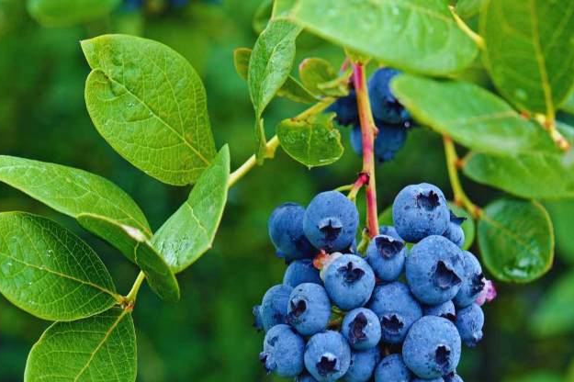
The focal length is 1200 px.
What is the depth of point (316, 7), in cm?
22.7
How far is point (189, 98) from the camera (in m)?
0.301
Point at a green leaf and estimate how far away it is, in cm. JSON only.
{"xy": [72, 195], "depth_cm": 27.4}
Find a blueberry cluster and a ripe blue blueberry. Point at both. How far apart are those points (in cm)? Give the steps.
Blueberry cluster: pixel (375, 308), depth ≈ 27.7 cm
Ripe blue blueberry: pixel (434, 270), depth ≈ 27.1 cm
Difference in the image plane ≈ 1.6 cm
Depth difference = 27.7 - 27.1 = 0.6 cm
Straight-line distance = √(difference in the image plane² + depth difference²) = √(1.6² + 0.6²) = 1.7 cm
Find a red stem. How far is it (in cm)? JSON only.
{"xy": [366, 145], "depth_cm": 29.1}
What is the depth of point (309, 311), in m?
0.273
